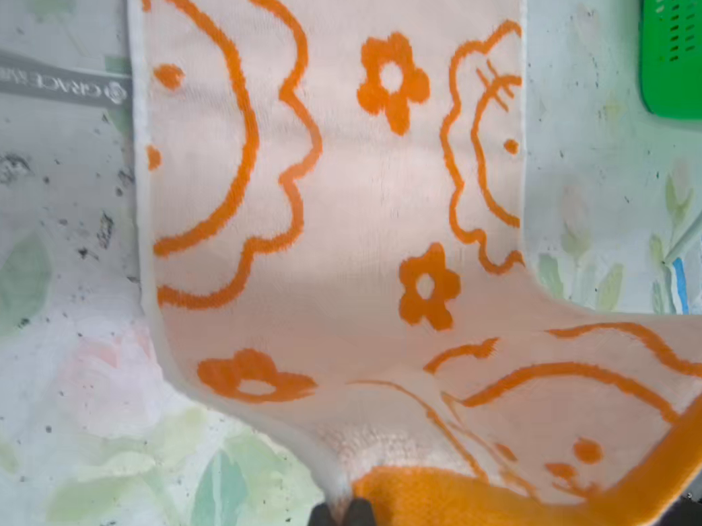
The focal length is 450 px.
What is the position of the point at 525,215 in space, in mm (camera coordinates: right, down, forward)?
(124, -31, 326)

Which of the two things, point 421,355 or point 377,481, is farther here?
point 421,355

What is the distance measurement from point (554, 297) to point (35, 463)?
0.331 meters

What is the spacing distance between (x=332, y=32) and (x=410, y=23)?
0.055 meters

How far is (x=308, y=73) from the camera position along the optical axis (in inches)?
8.97

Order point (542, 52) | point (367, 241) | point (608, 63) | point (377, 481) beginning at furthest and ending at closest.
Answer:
1. point (608, 63)
2. point (542, 52)
3. point (367, 241)
4. point (377, 481)

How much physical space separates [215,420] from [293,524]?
7.2cm

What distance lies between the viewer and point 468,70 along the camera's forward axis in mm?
289

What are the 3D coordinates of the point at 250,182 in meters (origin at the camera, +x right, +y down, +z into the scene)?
(-0.047, -0.035, 0.213)

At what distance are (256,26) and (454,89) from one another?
12.9 centimetres

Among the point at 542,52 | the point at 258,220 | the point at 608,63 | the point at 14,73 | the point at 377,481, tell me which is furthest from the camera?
the point at 608,63

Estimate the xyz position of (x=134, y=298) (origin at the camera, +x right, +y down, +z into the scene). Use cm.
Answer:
(-9.0, 1.4, 18.7)

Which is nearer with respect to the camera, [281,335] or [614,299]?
[281,335]

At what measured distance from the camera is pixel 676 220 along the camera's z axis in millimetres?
458

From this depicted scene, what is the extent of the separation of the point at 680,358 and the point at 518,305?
11.3cm

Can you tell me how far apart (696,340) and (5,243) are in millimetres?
289

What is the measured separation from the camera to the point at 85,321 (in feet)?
0.584

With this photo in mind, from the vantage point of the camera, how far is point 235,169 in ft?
0.687

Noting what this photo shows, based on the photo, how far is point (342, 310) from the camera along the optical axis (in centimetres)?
24.4

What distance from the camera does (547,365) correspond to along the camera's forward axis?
21.5 centimetres

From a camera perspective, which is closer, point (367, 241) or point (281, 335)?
point (281, 335)

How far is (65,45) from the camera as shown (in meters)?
0.171

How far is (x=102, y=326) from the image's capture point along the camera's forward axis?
0.595 feet
